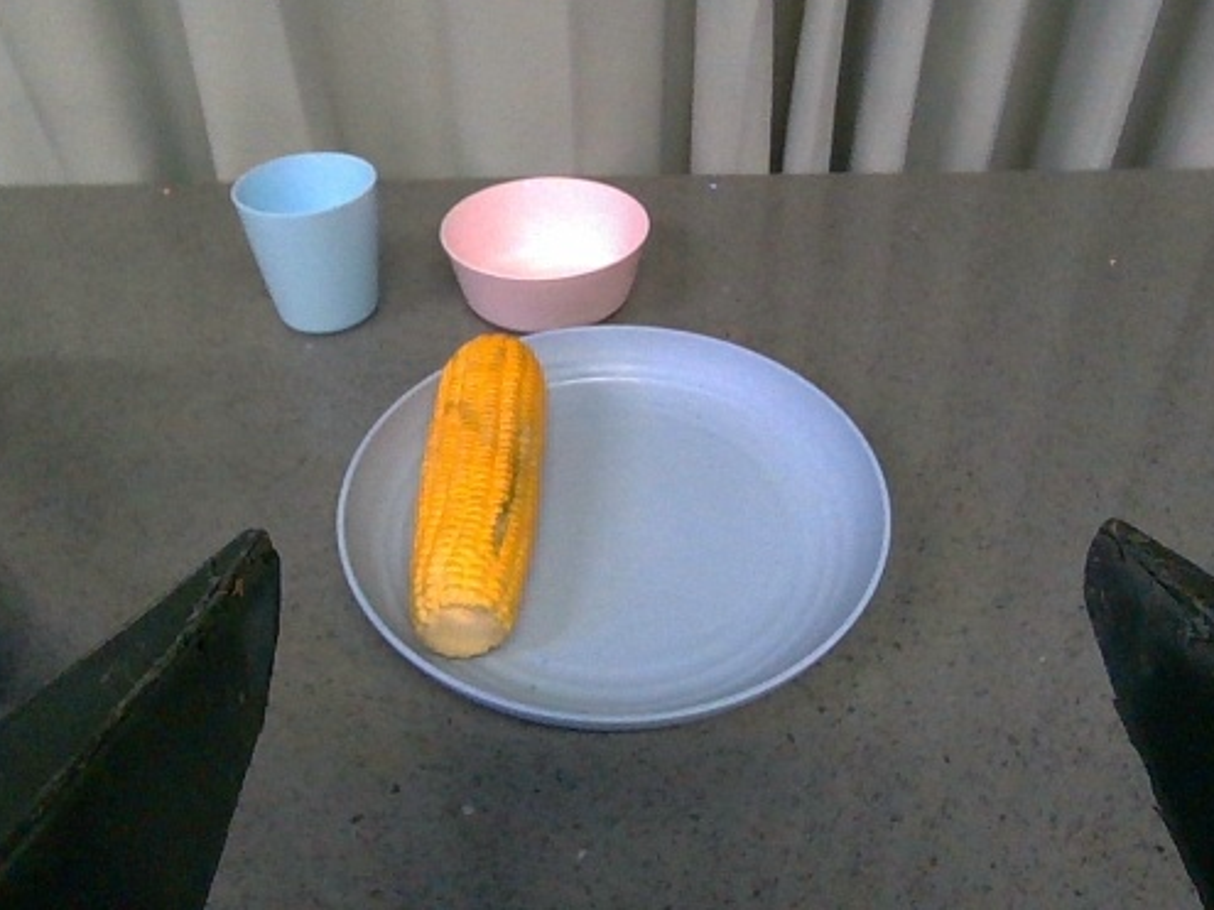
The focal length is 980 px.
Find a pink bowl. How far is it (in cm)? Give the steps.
Location: (545, 248)
Endpoints: (447, 253), (641, 253)
Size in the image = 641 - 447 = 194 px
Actual size ≈ 11.3 cm
Depth = focal length * actual size / size in the image = 980 * 11.3 / 194 = 57.1 cm
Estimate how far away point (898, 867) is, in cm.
29.9
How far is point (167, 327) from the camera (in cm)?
55.4
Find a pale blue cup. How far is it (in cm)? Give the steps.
Location: (339, 224)
Endpoints: (293, 155), (354, 326)
Size in the image = sqrt((354 - 293)^2 + (326 - 155)^2) = 182 px
Actual size ≈ 10.3 cm
Depth = focal length * actual size / size in the image = 980 * 10.3 / 182 = 55.5 cm
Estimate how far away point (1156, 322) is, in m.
0.550
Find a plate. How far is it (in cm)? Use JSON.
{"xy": [714, 518], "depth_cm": 41.7}
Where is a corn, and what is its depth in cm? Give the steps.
Location: (477, 523)
Endpoints: (420, 490), (537, 501)
Size in the image = sqrt((537 - 420)^2 + (501 - 490)^2) = 118 px
Actual size ≈ 4.6 cm
Depth = focal length * actual size / size in the image = 980 * 4.6 / 118 = 38.2 cm
